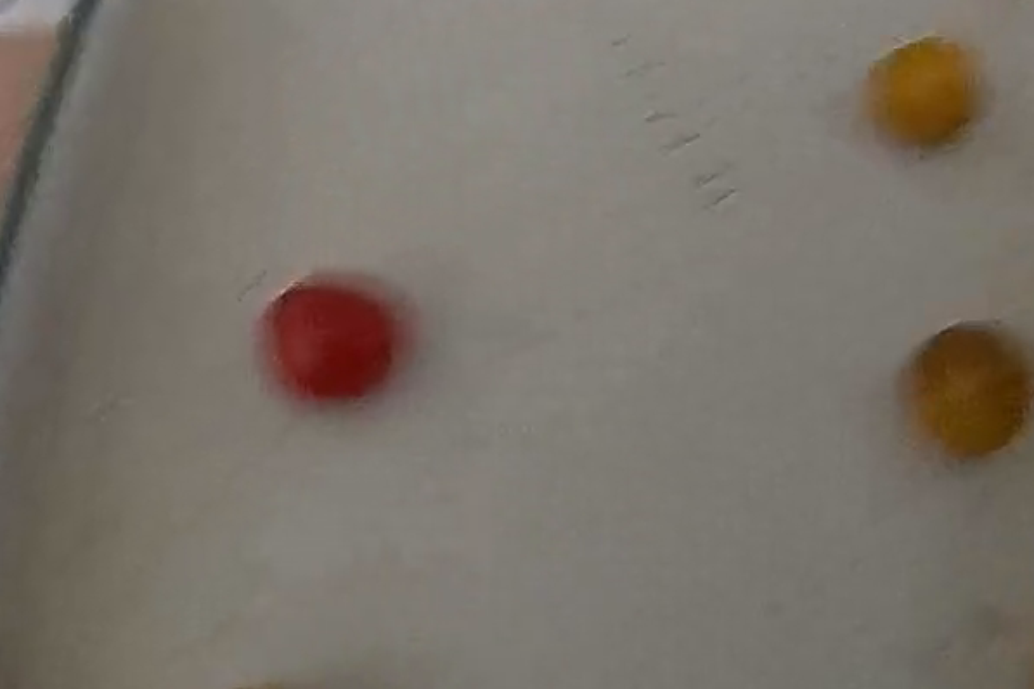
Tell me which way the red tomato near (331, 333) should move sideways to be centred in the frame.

right

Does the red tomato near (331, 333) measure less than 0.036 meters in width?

Yes

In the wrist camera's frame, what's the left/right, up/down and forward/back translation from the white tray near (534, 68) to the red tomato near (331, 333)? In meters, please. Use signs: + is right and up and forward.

(-0.033, -0.058, -0.036)

